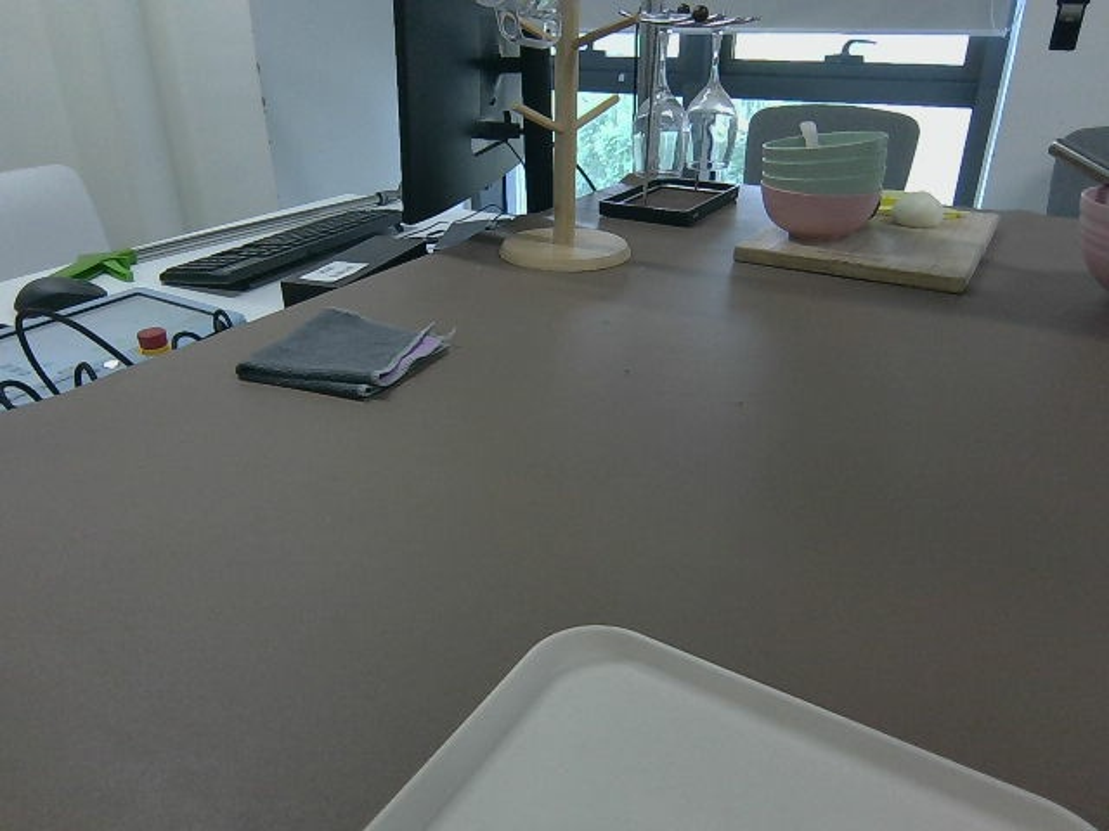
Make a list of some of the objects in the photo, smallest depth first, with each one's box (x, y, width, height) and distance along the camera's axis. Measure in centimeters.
1. white tray: [367, 627, 726, 204]; 30.9 cm
2. gray cloth: [236, 308, 211, 90]; 61.9 cm
3. green bowl: [762, 132, 127, 29]; 84.2 cm
4. wooden cutting board: [735, 211, 263, 82]; 84.4 cm
5. green bowl: [762, 154, 123, 24]; 84.5 cm
6. green bowl: [762, 171, 122, 25]; 85.2 cm
7. pink bowl: [761, 185, 119, 56]; 87.3 cm
8. black computer monitor: [393, 0, 130, 223]; 95.6 cm
9. black computer mouse: [14, 275, 93, 37]; 100.9 cm
10. black keyboard: [159, 209, 241, 82]; 111.8 cm
11. wine glass: [632, 29, 58, 151]; 115.8 cm
12. wine glass: [686, 31, 54, 149]; 116.1 cm
13. gray chair: [0, 164, 109, 116]; 176.5 cm

